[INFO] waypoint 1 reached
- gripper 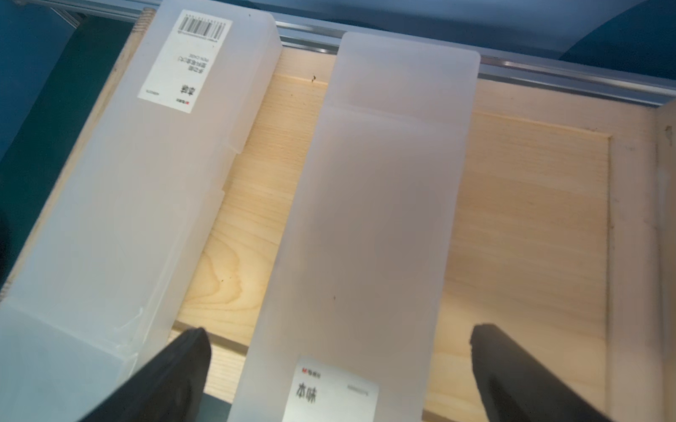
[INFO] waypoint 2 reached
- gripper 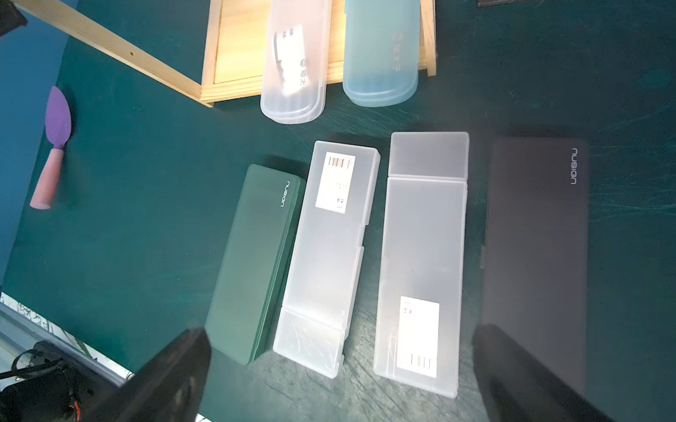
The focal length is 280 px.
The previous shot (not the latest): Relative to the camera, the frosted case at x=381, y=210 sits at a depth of 13.2 cm.
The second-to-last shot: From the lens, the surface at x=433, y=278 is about 12.5 cm away.
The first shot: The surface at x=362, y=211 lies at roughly 13.3 cm from the camera.
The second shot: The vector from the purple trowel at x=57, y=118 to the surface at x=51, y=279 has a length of 27.6 cm.
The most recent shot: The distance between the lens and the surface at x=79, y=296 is 44.9 cm.
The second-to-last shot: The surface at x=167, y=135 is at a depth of 14.4 cm.
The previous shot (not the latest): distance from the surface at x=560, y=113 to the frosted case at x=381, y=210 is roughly 12.3 cm
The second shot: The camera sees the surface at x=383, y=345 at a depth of 26.8 cm.
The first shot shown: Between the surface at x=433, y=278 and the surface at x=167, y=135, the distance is 14.6 cm.
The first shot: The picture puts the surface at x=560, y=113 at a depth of 16.2 cm.
